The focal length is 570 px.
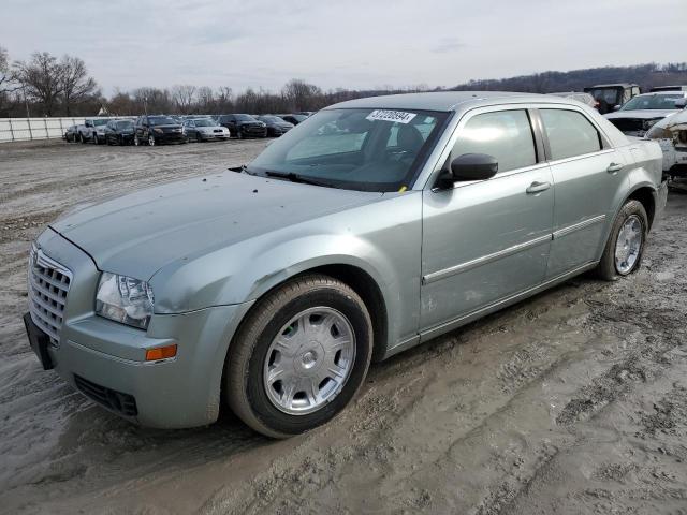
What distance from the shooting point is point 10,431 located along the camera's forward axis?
114 inches

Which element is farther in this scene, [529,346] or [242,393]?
[529,346]

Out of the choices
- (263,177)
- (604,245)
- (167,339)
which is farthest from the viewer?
(604,245)

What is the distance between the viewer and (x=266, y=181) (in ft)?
11.8

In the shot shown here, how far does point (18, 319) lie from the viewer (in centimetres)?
437

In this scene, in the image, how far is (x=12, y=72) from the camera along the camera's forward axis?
74125mm

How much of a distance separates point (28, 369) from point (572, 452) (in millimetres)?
3172

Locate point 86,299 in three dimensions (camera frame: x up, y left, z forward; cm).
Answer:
(-19, 114, 250)

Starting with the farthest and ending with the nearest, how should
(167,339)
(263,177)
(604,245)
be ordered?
1. (604,245)
2. (263,177)
3. (167,339)

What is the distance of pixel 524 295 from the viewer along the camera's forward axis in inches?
155

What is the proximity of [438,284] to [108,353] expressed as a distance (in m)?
1.76

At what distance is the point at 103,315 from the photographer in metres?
2.47

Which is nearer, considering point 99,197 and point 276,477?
point 276,477

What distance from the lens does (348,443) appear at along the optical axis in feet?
9.04

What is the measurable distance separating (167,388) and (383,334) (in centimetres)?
119

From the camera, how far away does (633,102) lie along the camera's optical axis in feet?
44.7

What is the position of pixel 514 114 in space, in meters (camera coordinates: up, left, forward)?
(0.98, -1.17, 3.88)

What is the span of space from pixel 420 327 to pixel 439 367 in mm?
409

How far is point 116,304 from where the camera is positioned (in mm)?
2434

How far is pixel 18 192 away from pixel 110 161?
7.98 meters

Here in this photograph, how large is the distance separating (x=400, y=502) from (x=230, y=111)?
80019 mm

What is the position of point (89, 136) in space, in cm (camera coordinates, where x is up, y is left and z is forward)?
(739, 1553, 3466)
